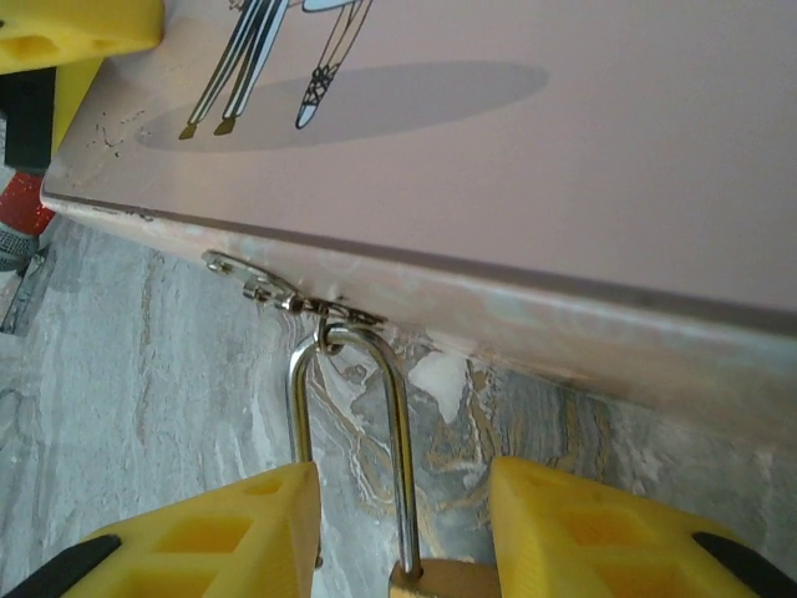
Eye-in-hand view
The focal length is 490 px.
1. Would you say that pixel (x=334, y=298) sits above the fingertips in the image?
yes
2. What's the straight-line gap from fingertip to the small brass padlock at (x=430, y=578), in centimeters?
2.8cm
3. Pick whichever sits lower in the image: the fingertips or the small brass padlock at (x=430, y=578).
the small brass padlock at (x=430, y=578)
